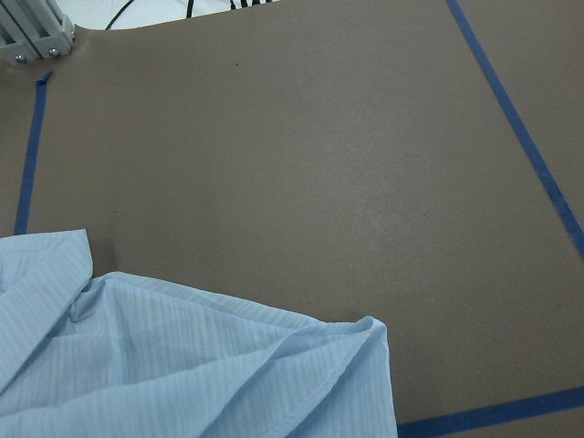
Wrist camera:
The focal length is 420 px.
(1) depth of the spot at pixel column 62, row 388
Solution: about 0.266 m
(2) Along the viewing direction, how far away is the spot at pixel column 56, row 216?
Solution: about 0.331 m
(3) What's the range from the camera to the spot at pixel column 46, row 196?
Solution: about 0.341 m
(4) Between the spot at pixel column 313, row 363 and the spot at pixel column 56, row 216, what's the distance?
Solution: about 0.230 m
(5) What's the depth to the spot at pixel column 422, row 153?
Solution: about 0.332 m
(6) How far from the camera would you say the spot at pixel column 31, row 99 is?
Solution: about 0.393 m
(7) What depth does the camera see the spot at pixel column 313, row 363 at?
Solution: about 0.255 m
